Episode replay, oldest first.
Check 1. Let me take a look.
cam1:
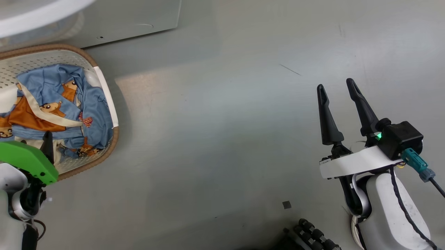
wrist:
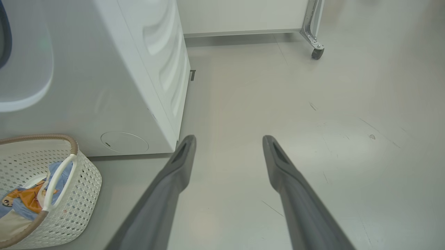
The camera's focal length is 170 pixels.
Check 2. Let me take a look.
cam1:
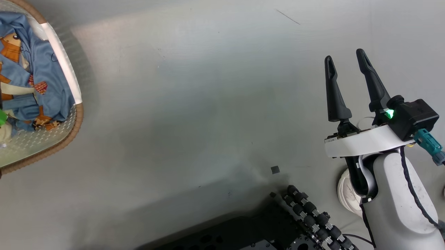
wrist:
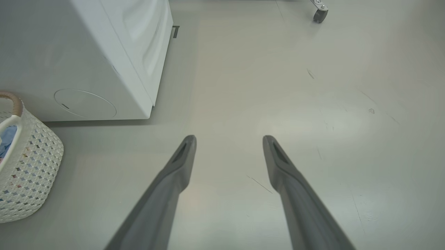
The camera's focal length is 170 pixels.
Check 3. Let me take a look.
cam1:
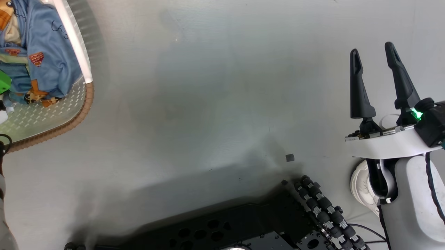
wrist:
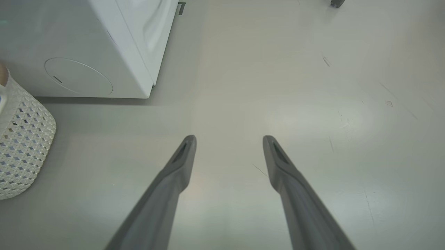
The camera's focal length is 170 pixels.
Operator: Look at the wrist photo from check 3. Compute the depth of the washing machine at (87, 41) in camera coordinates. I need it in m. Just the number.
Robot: 0.242
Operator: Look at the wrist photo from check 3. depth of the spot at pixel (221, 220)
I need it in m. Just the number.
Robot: 0.287
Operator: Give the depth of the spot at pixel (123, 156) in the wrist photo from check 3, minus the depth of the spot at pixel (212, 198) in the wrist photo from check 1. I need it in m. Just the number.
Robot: -0.077
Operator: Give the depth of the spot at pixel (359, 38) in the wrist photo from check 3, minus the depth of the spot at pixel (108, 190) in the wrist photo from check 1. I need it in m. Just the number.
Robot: 0.109
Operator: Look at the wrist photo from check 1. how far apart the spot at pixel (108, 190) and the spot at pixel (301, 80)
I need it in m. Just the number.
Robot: 0.763
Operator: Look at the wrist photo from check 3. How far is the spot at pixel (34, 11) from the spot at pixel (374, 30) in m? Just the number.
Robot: 0.887
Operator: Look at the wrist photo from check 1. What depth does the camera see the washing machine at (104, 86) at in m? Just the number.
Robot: 0.288
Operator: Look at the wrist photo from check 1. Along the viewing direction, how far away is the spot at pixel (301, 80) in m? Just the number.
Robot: 0.686
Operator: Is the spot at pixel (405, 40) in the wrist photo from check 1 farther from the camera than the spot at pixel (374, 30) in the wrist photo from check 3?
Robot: yep
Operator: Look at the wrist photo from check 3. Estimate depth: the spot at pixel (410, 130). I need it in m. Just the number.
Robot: 0.382
